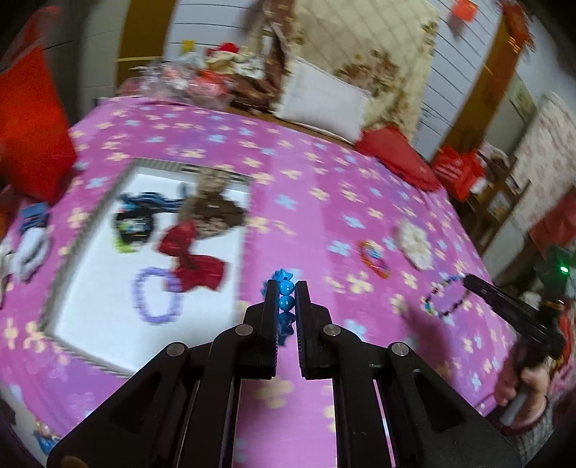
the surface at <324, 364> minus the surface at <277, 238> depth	-280 mm
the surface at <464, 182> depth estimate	984 mm
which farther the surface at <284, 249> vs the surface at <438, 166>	the surface at <438, 166>
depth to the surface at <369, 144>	850 mm
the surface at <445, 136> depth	1101 mm
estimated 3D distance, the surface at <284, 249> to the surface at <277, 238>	22 mm
